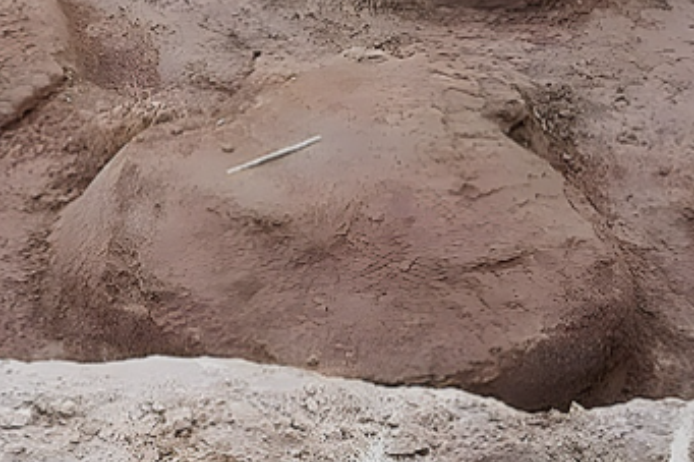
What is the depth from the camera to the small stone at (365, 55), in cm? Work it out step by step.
Opposite edges: (341, 54), (389, 54)
Real span across the view ≈ 15.1 cm
Span in pixels = 389 − 341 = 48 px
Focal length ≈ 1370 px
Distance from the camera = focal length × real span ÷ span in pixels = 1370 × 15.1 ÷ 48 = 431.0 cm
